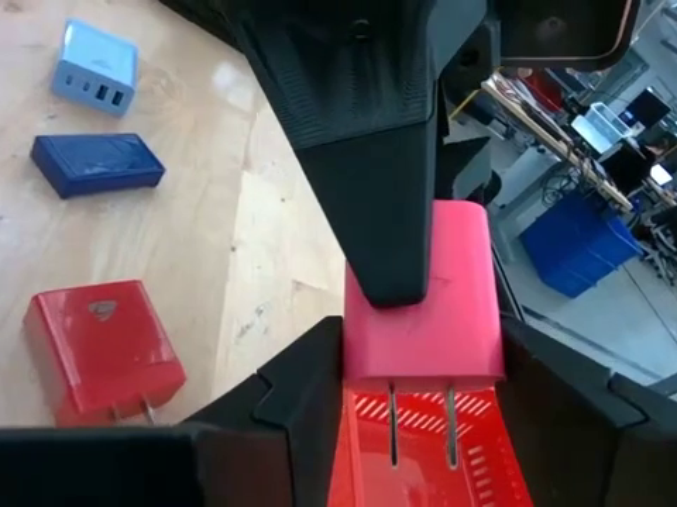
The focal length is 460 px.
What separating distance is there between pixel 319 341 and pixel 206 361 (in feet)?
0.578

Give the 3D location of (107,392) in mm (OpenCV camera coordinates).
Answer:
(-89, 54, 182)

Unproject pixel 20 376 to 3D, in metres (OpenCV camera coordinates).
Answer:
(-0.129, 0.050, 0.194)

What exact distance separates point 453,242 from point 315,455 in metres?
0.048

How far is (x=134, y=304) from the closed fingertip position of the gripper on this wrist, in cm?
15.2

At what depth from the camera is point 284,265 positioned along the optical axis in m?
0.332

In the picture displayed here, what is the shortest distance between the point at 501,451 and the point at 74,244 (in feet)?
0.916

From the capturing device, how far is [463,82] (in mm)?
158

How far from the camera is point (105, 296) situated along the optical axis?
20.8cm

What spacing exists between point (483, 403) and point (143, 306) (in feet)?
0.683

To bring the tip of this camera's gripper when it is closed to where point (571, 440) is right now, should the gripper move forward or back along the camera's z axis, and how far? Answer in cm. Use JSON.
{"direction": "back", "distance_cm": 4.2}

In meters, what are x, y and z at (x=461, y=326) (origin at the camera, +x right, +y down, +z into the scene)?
(0.024, 0.014, 0.086)

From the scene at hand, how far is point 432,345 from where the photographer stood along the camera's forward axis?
0.085 metres

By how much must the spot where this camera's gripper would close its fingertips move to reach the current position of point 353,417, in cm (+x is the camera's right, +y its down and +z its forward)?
(-1.2, 5.4, 9.6)

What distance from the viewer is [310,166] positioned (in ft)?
0.295

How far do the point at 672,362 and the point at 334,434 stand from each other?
179.11 inches

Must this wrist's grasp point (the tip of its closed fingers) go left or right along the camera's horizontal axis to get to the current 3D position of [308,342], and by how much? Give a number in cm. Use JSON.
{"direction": "left", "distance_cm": 2.4}

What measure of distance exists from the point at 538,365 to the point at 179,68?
428 millimetres

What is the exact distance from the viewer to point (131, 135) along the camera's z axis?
299 mm

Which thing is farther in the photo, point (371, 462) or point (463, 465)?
point (463, 465)

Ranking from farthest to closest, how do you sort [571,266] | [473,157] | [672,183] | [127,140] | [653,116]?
[672,183] > [653,116] > [571,266] > [127,140] > [473,157]

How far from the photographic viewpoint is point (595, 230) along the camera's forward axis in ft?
9.359

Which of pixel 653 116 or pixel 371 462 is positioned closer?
pixel 371 462

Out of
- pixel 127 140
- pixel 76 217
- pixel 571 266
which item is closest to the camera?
pixel 76 217

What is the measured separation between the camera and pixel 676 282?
14.692 ft

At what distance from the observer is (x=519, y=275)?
9.642 ft

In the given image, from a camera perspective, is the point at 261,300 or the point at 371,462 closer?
the point at 371,462
